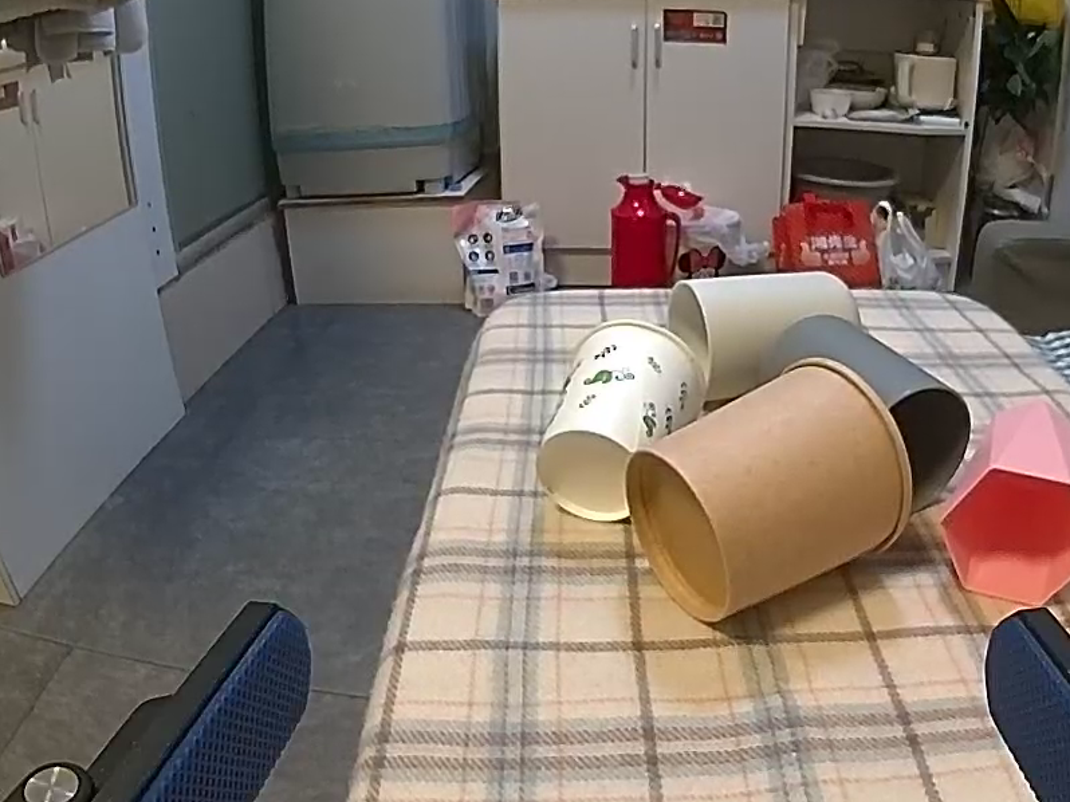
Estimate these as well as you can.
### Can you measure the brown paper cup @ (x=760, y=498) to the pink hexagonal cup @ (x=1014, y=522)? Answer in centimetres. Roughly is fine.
approx 12cm

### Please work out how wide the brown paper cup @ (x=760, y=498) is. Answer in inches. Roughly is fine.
That'd be about 3in.

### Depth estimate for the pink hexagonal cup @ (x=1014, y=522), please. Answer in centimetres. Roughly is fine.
It's about 32cm away.

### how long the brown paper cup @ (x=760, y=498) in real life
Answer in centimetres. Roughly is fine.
close to 11cm

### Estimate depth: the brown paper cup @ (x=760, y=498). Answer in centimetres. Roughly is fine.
That's 29cm.

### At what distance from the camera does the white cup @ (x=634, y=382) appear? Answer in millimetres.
Roughly 383mm from the viewpoint.

